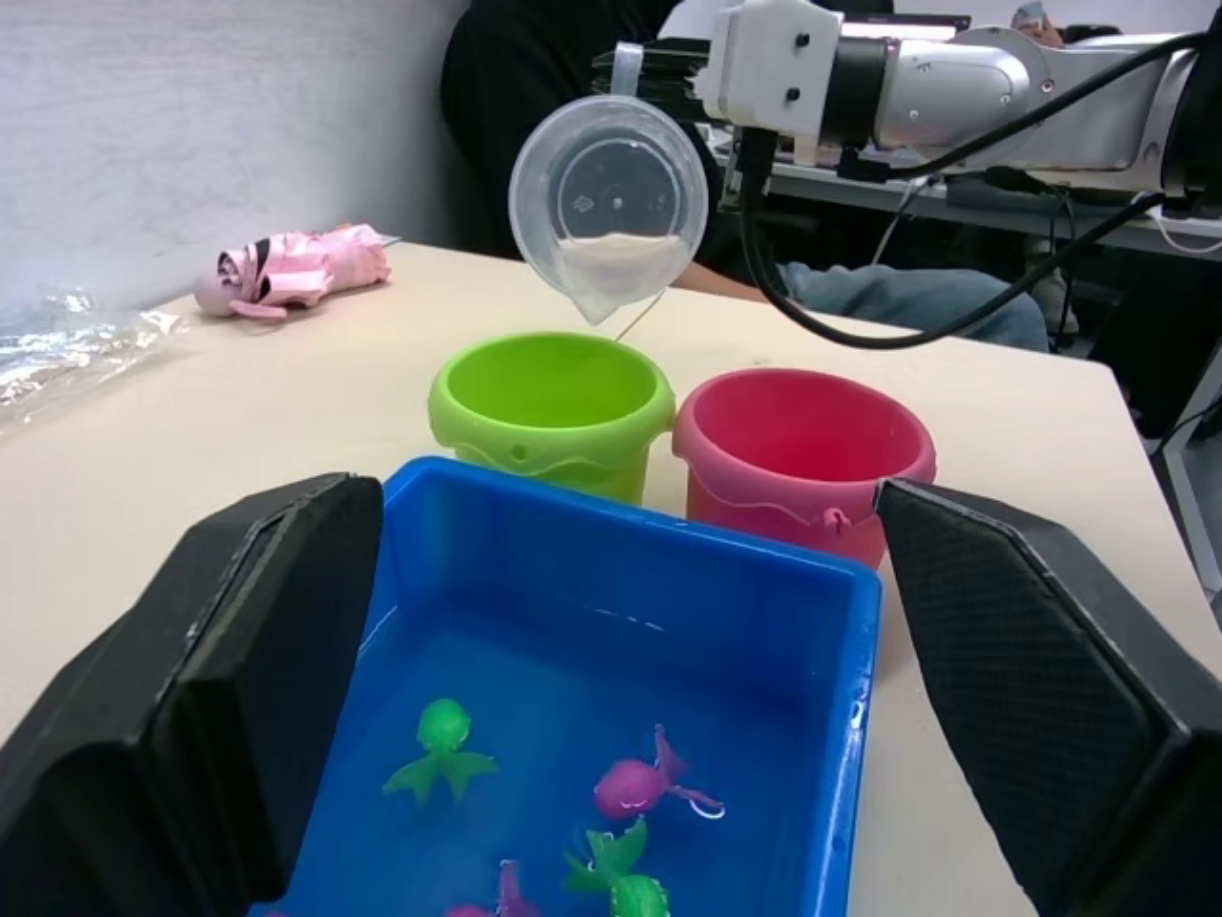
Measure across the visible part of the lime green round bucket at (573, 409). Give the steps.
Actual size ≈ 10.7 cm
Opposite edges: (439, 374), (660, 432)
Apparent size = sqrt((660 - 439)^2 + (432 - 374)^2) = 228 px
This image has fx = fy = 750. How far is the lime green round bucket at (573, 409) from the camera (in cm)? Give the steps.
Depth = focal length * actual size / apparent size = 750 * 10.7 / 228 = 35.2 cm
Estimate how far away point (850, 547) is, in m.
0.307
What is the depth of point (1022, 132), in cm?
30.0
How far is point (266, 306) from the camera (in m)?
0.644
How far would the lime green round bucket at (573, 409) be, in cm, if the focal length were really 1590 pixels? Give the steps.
Depth = focal length * actual size / apparent size = 1590 * 10.7 / 228 = 74.6 cm
